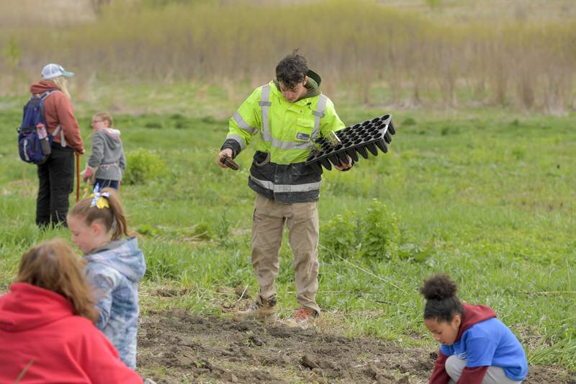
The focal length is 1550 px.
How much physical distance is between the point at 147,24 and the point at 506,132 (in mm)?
24659

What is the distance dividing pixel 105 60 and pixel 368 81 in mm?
11751

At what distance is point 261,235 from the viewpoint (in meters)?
12.6

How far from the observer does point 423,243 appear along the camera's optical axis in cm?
1766

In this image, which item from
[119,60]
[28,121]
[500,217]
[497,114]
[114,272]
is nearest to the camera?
[114,272]

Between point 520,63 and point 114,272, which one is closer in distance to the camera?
point 114,272

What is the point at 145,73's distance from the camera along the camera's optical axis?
60437 mm

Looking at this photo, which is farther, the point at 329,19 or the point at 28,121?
the point at 329,19

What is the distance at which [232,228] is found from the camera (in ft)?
65.0

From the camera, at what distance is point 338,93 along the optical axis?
182 ft

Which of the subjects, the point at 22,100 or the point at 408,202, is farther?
the point at 22,100

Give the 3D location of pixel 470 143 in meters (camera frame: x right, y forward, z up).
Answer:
(4.36, 36.97, 1.15)

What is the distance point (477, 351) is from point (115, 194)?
2106mm

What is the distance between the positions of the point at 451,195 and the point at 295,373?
1599 centimetres

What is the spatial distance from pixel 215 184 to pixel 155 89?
108 feet

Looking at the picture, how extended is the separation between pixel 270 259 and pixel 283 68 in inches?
75.4

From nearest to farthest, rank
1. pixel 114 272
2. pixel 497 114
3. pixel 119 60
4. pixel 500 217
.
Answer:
pixel 114 272 → pixel 500 217 → pixel 497 114 → pixel 119 60

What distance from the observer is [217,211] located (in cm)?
2147

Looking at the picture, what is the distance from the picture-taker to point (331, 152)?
1164 cm

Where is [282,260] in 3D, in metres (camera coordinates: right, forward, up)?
(-0.06, 15.90, -0.70)

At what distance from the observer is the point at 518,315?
13.0 metres

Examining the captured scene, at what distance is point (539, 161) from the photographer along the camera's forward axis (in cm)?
3172

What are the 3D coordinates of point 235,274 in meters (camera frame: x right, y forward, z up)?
(-0.50, 14.77, -0.78)
